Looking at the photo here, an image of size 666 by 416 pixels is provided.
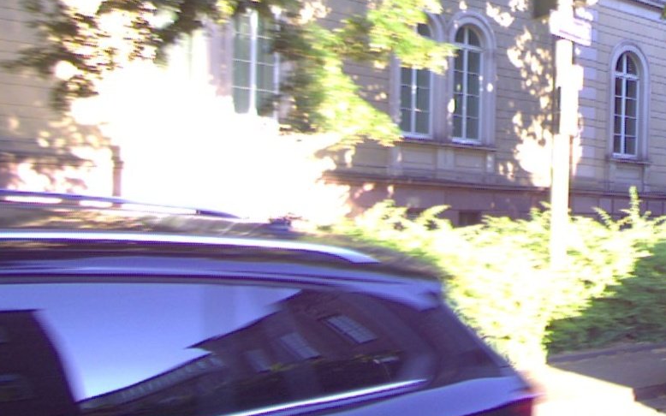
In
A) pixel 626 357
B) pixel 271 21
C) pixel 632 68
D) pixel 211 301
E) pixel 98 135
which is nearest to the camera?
pixel 211 301

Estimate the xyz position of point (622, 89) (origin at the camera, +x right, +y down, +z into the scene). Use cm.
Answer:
(924, -370, 2612)

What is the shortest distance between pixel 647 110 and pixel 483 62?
6.55m

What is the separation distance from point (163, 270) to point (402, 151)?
20049 millimetres

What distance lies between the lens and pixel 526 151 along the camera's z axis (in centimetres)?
2449

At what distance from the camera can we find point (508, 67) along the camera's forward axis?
24.1 metres

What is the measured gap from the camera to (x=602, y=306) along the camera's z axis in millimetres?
7666

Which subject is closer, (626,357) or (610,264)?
(626,357)

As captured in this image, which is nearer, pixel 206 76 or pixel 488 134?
pixel 206 76

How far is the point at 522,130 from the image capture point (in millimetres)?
24387

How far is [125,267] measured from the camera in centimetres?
236

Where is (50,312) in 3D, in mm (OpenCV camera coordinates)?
(-668, 248, 2265)

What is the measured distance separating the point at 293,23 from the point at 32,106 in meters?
11.5

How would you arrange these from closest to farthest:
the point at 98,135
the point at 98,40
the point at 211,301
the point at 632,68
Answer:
the point at 211,301 → the point at 98,40 → the point at 98,135 → the point at 632,68

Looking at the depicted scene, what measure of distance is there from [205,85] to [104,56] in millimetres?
9121

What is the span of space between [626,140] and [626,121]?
2.02ft

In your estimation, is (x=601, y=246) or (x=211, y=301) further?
(x=601, y=246)

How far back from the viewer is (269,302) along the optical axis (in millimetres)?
2607

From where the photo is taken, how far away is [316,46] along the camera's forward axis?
763cm

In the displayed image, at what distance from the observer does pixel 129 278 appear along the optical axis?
2347 millimetres

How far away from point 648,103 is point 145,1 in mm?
24053

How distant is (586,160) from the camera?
24889 millimetres

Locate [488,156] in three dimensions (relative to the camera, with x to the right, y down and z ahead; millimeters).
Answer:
(4371, -1417, 23639)
